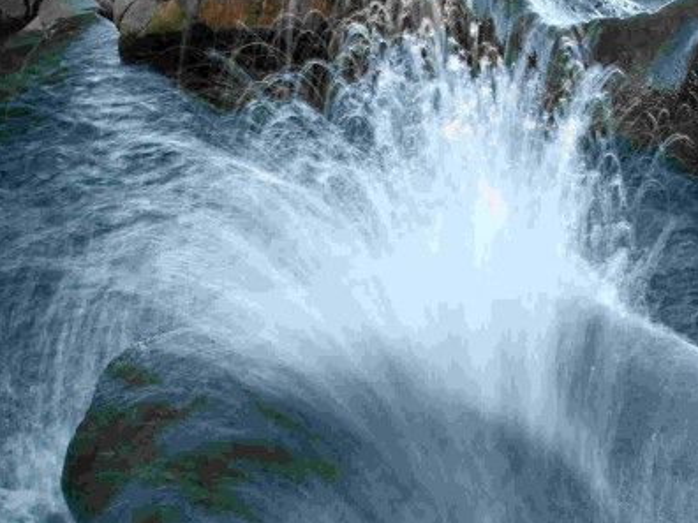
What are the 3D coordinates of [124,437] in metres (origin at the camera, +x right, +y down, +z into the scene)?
(-1.05, 0.82, 5.61)

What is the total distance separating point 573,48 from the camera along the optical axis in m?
9.78

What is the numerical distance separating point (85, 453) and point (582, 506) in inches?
90.9

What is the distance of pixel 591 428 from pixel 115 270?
3.86m

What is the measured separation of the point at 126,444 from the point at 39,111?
6.43 m

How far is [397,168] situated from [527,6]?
6.17 ft

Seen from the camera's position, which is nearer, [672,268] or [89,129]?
[672,268]

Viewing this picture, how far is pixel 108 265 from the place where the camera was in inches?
328

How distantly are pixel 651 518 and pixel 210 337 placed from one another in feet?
8.15

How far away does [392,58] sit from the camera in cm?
1027

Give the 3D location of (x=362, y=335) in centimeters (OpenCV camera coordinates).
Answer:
(7, 40, 654)

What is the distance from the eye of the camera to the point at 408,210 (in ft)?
28.1

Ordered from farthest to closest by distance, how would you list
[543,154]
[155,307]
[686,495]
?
[543,154]
[155,307]
[686,495]

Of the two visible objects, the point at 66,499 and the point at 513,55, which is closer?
the point at 66,499

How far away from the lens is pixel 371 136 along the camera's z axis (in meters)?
10.0

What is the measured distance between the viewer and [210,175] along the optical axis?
963cm

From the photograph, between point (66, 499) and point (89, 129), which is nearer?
point (66, 499)

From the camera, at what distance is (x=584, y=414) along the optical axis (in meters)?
5.65

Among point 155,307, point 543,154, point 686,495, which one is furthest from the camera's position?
point 543,154

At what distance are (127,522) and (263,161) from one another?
4.96 metres

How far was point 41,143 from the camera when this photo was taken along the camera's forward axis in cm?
1063

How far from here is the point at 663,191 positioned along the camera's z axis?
861cm

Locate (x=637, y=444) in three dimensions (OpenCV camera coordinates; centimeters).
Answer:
(128, 81, 541)
